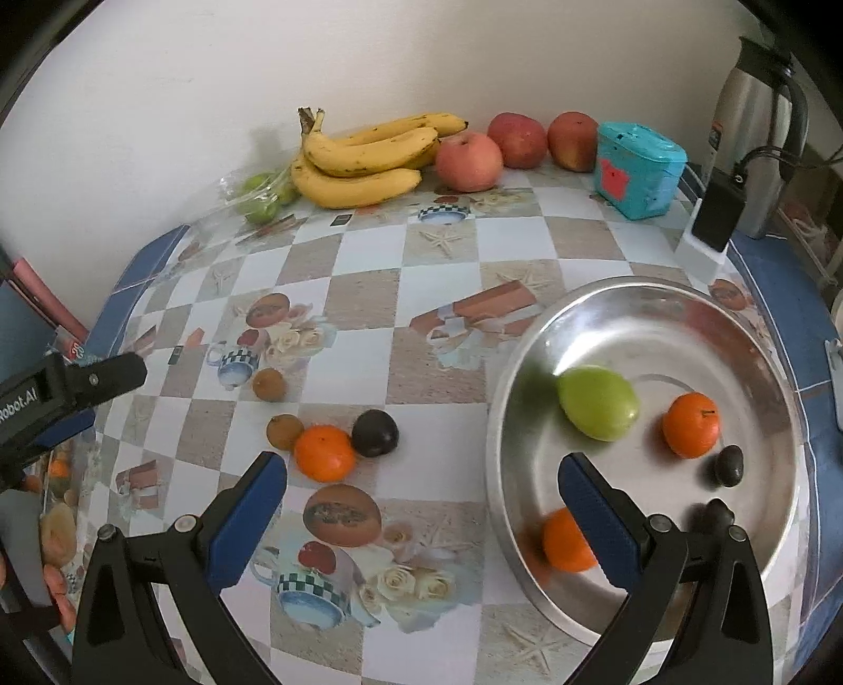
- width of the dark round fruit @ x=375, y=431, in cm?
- approx. 2.8 cm
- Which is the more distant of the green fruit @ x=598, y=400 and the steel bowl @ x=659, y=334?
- the steel bowl
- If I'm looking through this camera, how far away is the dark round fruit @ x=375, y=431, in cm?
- approx. 18.3 cm
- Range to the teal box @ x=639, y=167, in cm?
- approx. 20.3 cm
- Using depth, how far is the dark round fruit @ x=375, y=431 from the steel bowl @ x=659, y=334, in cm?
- approx. 20.9 cm
